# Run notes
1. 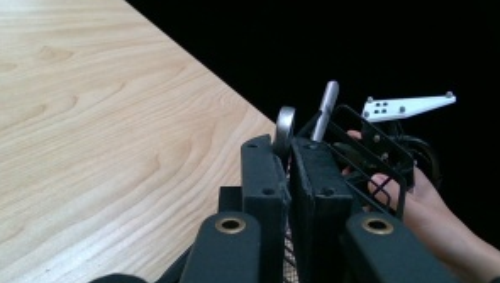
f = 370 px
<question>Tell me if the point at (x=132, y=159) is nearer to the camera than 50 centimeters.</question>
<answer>Yes</answer>
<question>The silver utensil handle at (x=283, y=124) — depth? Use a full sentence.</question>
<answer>Seen from the camera, the silver utensil handle at (x=283, y=124) lies at a depth of 11.3 centimeters.</answer>
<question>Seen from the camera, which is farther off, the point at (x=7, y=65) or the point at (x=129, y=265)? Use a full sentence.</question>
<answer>Out of the point at (x=7, y=65) and the point at (x=129, y=265), the one further from the camera is the point at (x=7, y=65).</answer>
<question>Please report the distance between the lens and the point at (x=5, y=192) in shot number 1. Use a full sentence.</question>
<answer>Looking through the camera, the point at (x=5, y=192) in shot number 1 is about 25.2 centimeters away.</answer>
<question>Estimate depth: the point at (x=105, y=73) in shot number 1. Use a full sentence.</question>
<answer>By my estimate, the point at (x=105, y=73) in shot number 1 is 40.5 centimeters from the camera.</answer>
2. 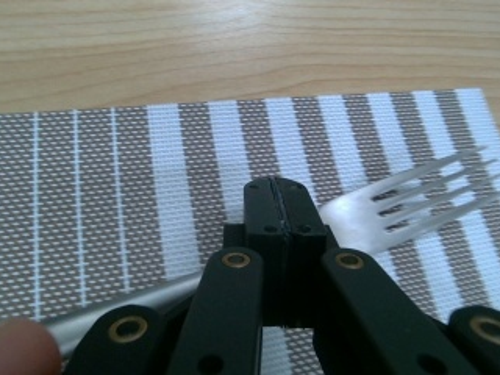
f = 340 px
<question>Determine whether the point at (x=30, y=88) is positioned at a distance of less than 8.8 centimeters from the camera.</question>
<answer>No</answer>
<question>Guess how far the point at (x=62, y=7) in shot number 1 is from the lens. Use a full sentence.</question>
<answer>The point at (x=62, y=7) in shot number 1 lies at roughly 45.8 centimeters from the camera.</answer>
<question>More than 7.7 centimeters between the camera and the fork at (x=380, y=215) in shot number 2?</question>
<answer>Yes</answer>
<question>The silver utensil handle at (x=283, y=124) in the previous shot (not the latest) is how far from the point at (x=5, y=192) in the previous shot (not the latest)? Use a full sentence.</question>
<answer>The silver utensil handle at (x=283, y=124) in the previous shot (not the latest) lies at a distance from the point at (x=5, y=192) in the previous shot (not the latest) of about 23.1 centimeters.</answer>
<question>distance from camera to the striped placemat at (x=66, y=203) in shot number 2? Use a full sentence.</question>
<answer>The range from the camera to the striped placemat at (x=66, y=203) in shot number 2 is 10.8 centimeters.</answer>
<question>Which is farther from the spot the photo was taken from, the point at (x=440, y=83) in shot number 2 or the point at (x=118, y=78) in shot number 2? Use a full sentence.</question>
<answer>Between the point at (x=440, y=83) in shot number 2 and the point at (x=118, y=78) in shot number 2, the one lying at greater depth is the point at (x=440, y=83) in shot number 2.</answer>
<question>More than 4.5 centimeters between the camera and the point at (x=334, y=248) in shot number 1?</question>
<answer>Yes</answer>
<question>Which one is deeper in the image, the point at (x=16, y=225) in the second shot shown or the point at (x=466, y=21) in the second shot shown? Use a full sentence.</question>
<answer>Checking the point at (x=466, y=21) in the second shot shown against the point at (x=16, y=225) in the second shot shown, the farther from the camera turns out to be the point at (x=466, y=21) in the second shot shown.</answer>
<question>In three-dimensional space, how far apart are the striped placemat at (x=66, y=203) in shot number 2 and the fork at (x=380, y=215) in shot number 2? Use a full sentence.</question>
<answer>The striped placemat at (x=66, y=203) in shot number 2 and the fork at (x=380, y=215) in shot number 2 sit about 11.1 centimeters from each other.</answer>
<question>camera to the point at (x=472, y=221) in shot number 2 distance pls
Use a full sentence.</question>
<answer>The point at (x=472, y=221) in shot number 2 is at a depth of 13.6 centimeters.</answer>
